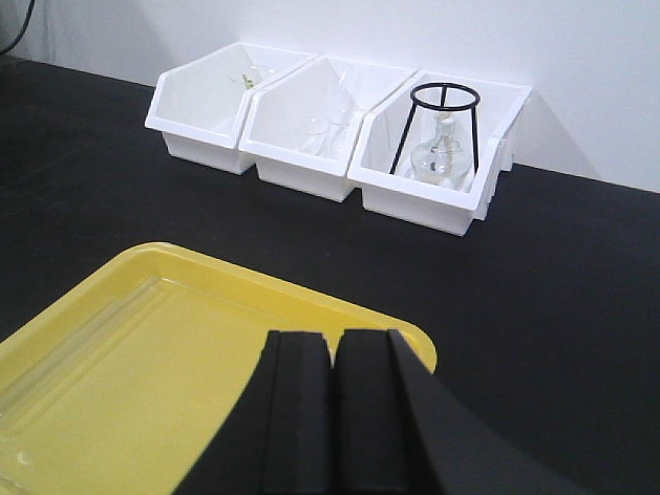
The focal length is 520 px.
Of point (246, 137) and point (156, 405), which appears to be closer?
point (156, 405)

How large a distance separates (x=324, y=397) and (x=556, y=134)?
2.302 ft

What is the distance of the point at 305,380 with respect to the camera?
0.10 m

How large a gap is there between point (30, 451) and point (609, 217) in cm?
63.7

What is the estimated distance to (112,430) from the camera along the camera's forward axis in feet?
1.33

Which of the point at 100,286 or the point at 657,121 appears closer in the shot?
the point at 100,286

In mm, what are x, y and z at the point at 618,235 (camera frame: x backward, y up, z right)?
(-603, 14, 333)

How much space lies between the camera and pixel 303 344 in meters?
0.11

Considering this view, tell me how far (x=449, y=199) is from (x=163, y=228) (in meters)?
0.34

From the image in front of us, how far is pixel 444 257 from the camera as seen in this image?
0.57m

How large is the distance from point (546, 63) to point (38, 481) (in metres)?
0.69

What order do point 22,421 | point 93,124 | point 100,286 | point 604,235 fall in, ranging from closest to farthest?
1. point 22,421
2. point 100,286
3. point 604,235
4. point 93,124

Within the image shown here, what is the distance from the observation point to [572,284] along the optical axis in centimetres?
53.7

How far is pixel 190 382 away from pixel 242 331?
0.07m

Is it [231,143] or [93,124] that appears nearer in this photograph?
[231,143]

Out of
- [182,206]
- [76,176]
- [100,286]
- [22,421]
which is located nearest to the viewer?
[22,421]

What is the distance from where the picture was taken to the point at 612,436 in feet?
1.31

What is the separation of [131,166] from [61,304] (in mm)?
323

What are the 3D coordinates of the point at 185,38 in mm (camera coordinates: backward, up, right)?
(-903, 368, -254)

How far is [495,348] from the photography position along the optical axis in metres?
0.47

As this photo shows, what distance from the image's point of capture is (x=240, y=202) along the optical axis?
2.187ft

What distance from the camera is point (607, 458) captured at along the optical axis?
386 mm

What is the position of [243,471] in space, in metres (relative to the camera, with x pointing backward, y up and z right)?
(-0.073, -0.031, -0.012)
